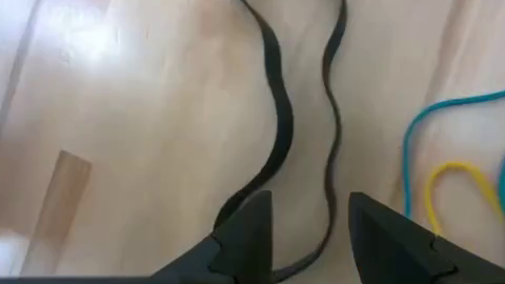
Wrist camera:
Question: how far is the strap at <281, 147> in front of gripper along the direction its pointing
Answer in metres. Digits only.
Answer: 0.040

